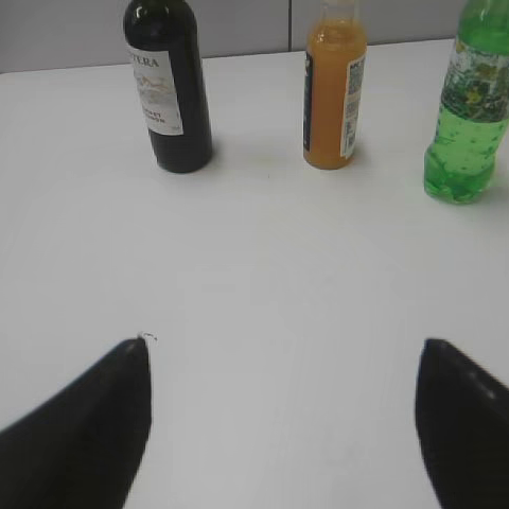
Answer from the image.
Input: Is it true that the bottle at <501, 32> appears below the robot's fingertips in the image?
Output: no
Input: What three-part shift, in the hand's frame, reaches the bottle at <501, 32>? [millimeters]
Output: 146 mm to the right, then 79 mm up, then 269 mm forward
